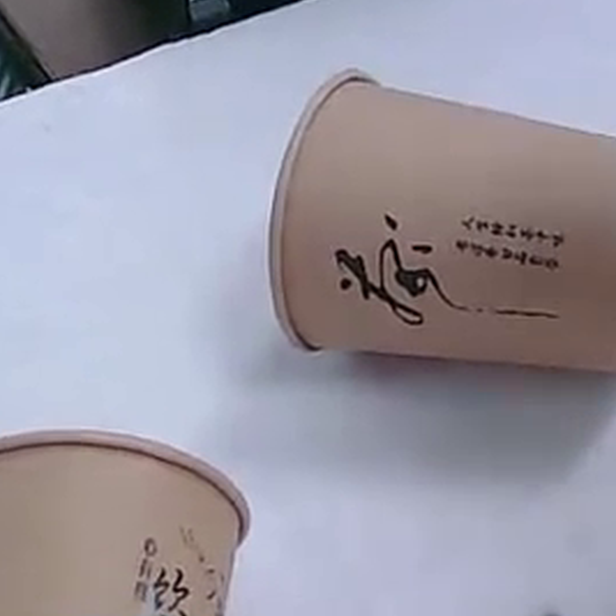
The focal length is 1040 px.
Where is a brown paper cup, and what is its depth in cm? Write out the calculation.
Pixel: (441, 229)
Edge pixels: (442, 355), (502, 113)
Apparent span = sqrt((502 - 442)**2 + (355 - 113)**2) = 249 px
Actual span ~ 6.0 cm
Depth = focal length * actual span / apparent span = 1040 * 6.0 / 249 = 25.1 cm
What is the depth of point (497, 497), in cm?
25.1
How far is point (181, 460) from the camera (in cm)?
21.7
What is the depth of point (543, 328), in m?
0.25
